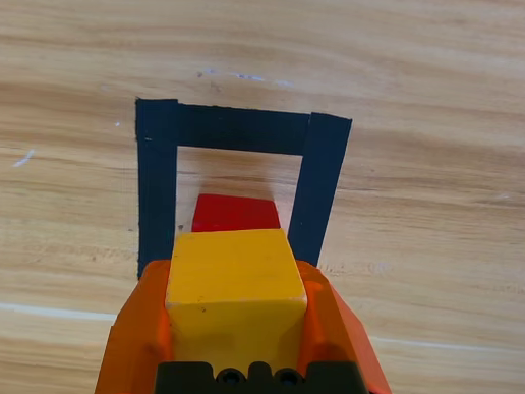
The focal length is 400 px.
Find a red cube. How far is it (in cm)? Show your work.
Position in the image: (235, 214)
Endpoints: (194, 212), (277, 212)
Span in pixels = 277 - 194 = 83 px
True span ~ 4.1 cm
Depth = focal length * true span / span in pixels = 400 * 4.1 / 83 = 19.8 cm
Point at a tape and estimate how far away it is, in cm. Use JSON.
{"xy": [155, 194], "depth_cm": 21.0}
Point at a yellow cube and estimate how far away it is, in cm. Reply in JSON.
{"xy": [235, 269], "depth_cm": 12.3}
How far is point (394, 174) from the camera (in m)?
0.20
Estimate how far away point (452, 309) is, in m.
0.24
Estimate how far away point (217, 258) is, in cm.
12.8
